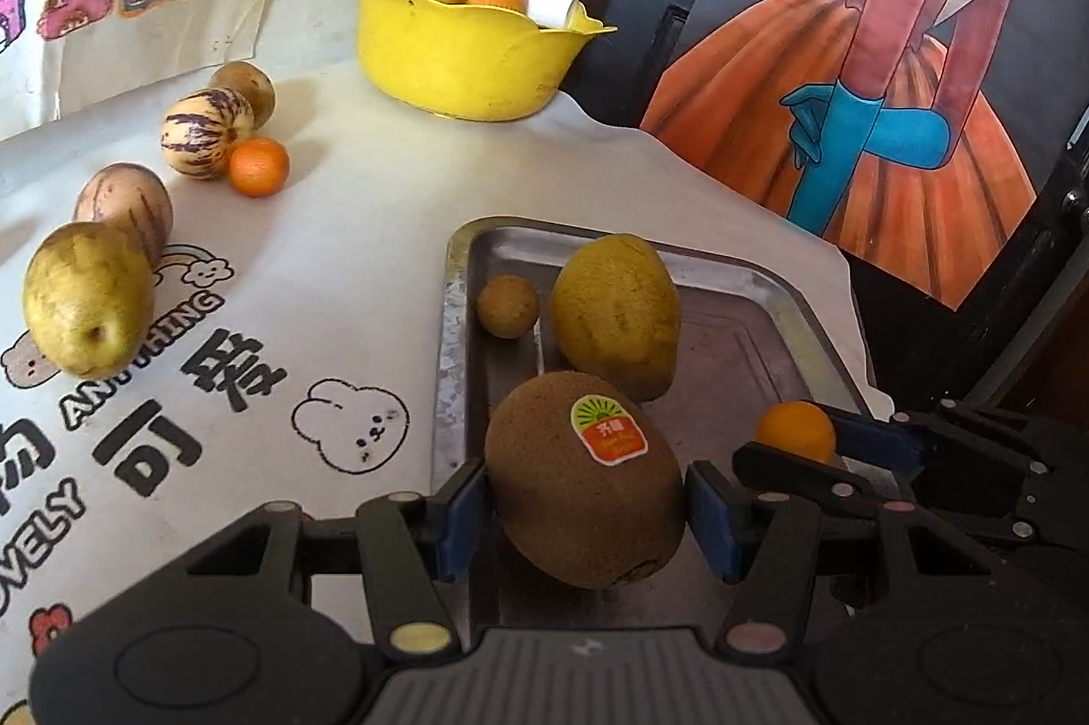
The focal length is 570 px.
the small brown round fruit seen at (507, 305) span across: 26 mm
farther object (the brown kiwi seen at (589, 497) | the small brown round fruit seen at (507, 305)): The small brown round fruit
the sticker seen at (602, 423) distance from the small brown round fruit seen at (507, 305): 105 mm
